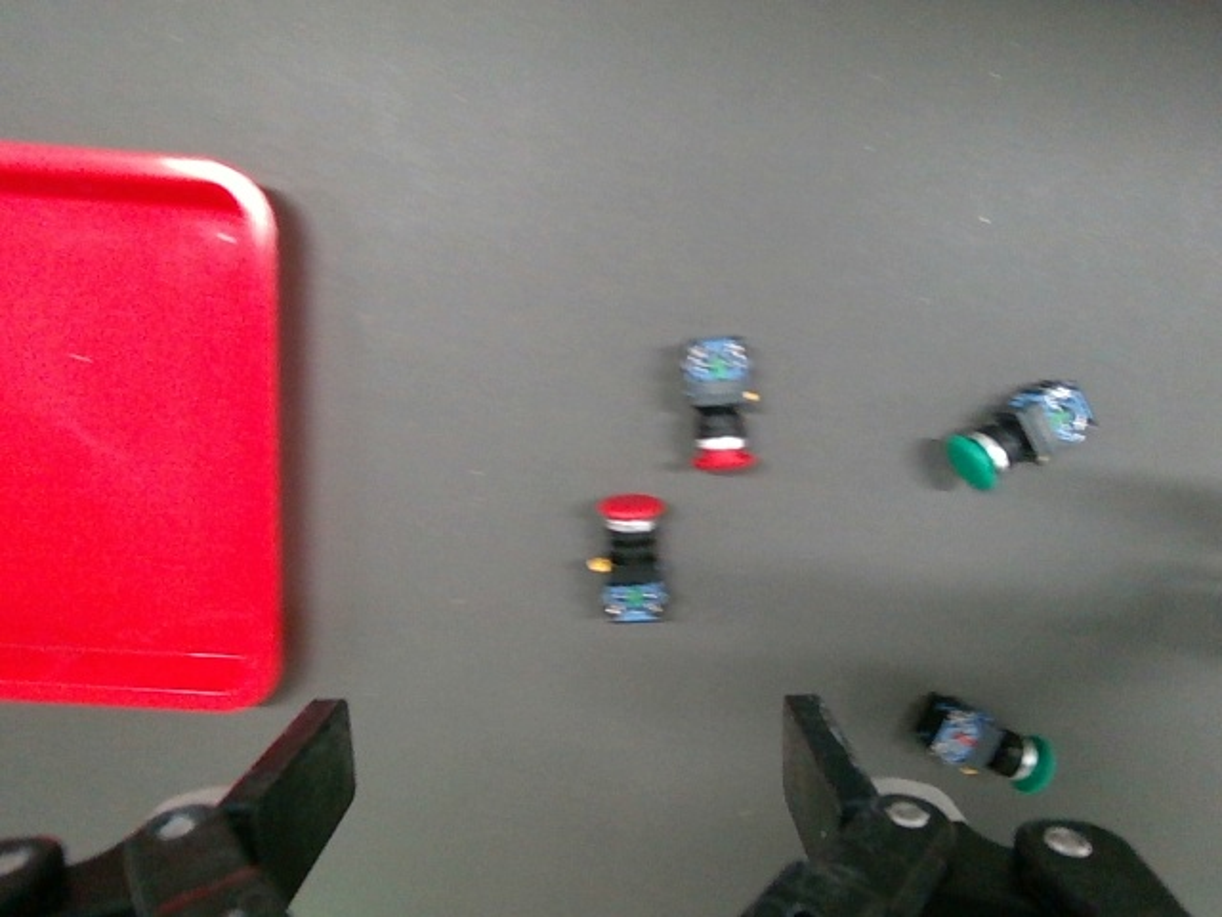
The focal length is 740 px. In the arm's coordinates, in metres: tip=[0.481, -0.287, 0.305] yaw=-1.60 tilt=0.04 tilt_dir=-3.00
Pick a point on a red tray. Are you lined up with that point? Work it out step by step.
Red tray: at (138, 256)
Spot straight below the gripper: (597, 500)
Error right in the picture ≈ -0.275 m
Error up in the picture ≈ 0.158 m
Picture right, in the arm's axes = (cos(yaw), sin(yaw)) = (cos(-1.60), sin(-1.60)) = (-0.029, -1.000)
Picture up, in the arm's axes = (-sin(yaw), cos(yaw)) = (1.000, -0.029)
Move = error right * picture right + error up * picture up = -0.275 * (-0.029, -1.000) + 0.158 * (1.000, -0.029) = (0.166, 0.270) m
Goal = tip + move = (0.481, -0.287) + (0.166, 0.270) = (0.647, -0.017) m
Length of the move = sqrt(0.166^2 + 0.270^2) = 0.317 m
Lined up (within 0.02 m)? 0.317 >= 0.02, so no
